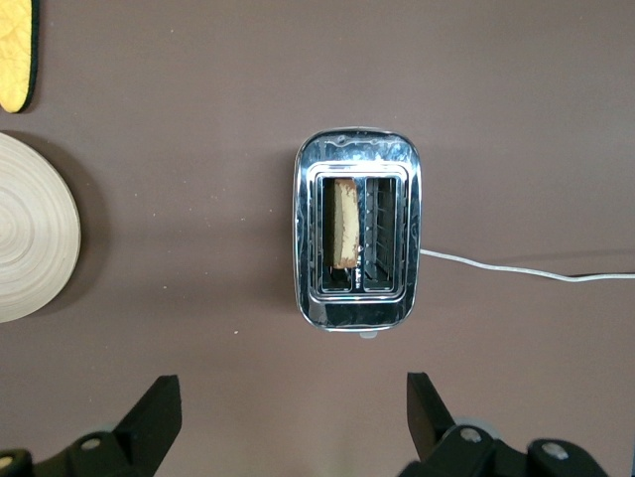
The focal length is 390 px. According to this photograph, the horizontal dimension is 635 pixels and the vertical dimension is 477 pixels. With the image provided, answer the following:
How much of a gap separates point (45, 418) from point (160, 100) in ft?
1.92

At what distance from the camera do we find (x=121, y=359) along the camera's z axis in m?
0.66

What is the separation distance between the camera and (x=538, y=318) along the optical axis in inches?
26.95

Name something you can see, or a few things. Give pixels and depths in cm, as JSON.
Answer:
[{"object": "toaster", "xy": [358, 164], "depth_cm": 44.6}, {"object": "bread", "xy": [344, 225], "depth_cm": 41.8}]

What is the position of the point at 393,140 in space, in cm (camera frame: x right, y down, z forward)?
(8.5, -11.5, 44.6)

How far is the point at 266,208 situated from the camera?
63.2cm

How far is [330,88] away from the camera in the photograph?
1.996 feet

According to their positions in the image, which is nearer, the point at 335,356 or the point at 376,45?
the point at 376,45

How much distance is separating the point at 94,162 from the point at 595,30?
83.3cm

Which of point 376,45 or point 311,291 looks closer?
point 311,291

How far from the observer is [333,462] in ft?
2.33

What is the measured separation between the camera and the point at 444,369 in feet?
2.27

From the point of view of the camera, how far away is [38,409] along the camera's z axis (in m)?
0.67

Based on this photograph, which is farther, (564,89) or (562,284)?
(562,284)

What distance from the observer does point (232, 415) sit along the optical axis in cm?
68.6

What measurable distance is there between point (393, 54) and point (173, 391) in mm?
604

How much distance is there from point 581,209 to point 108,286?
0.82 metres

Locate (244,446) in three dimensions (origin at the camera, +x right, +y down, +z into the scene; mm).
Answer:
(-138, 377, 696)
